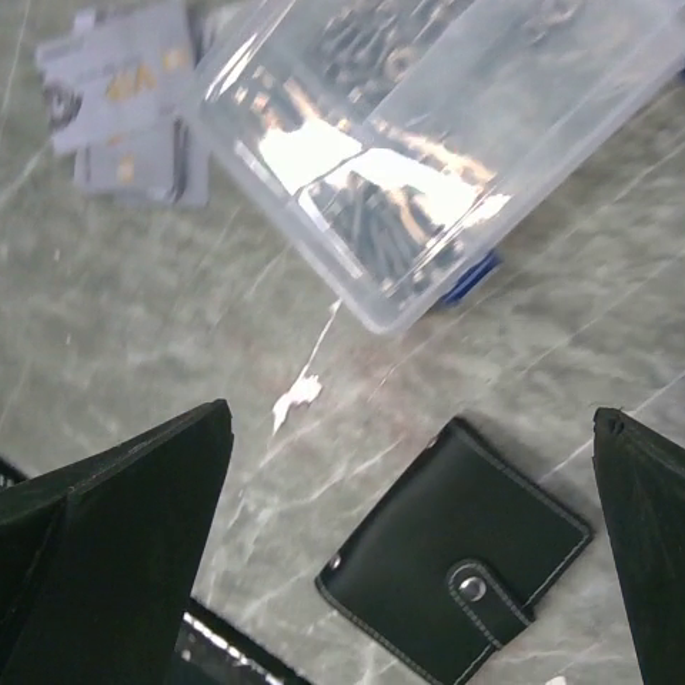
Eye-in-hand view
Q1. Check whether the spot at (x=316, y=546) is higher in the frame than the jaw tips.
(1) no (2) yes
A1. (1)

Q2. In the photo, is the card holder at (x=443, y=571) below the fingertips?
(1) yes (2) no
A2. (1)

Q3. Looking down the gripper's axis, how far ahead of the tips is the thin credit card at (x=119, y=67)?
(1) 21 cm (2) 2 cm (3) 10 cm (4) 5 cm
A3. (1)

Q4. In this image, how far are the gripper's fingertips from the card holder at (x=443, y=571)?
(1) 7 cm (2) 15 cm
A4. (2)

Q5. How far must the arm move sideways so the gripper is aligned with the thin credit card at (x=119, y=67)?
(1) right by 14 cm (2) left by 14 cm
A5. (2)

